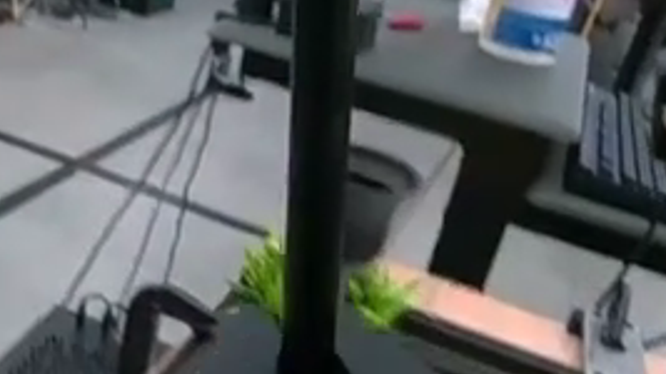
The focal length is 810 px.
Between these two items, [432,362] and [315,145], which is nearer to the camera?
[315,145]

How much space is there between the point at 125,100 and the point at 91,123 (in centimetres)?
36.2

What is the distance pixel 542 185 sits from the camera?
3.235 ft

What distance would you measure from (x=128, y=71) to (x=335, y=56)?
3.988 meters

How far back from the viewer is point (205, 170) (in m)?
2.973

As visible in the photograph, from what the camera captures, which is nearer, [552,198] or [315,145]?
[315,145]

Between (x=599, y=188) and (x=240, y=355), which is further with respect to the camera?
(x=599, y=188)

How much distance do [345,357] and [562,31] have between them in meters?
1.163

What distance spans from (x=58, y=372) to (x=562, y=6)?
32.58 inches

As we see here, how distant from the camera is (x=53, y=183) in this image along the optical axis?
2.647m

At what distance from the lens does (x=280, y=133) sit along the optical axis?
11.382 ft

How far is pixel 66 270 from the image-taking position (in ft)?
7.227

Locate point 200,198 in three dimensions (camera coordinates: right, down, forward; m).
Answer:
(-0.467, 0.039, 2.778)

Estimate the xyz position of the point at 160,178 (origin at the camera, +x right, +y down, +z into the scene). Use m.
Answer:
(-0.628, -0.032, 2.862)

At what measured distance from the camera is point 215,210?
107.89 inches

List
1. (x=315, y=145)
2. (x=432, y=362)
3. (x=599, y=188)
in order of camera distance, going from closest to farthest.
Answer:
(x=315, y=145)
(x=432, y=362)
(x=599, y=188)

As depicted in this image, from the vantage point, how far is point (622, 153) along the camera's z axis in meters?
1.037

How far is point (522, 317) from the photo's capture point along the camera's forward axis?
81.0 cm

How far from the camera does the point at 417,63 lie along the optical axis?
107.5 centimetres

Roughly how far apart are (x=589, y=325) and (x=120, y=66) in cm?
348.9

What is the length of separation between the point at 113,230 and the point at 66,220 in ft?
0.504

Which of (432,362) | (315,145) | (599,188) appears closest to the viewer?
(315,145)

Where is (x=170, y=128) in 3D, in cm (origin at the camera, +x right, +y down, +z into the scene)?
(-68.9, -24.6, 333.8)
